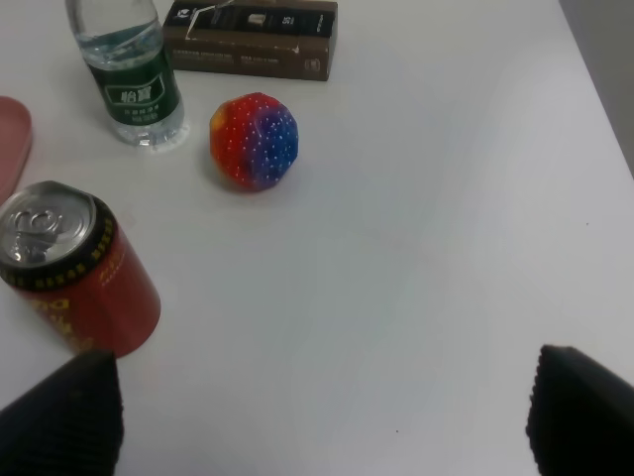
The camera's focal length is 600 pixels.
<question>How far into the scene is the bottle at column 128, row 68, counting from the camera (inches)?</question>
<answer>17.1 inches</answer>
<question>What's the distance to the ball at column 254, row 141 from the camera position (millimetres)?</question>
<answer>421 millimetres</answer>
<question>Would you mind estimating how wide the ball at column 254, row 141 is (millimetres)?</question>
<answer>64 millimetres</answer>
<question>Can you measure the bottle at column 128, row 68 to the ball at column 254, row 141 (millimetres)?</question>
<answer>107 millimetres</answer>
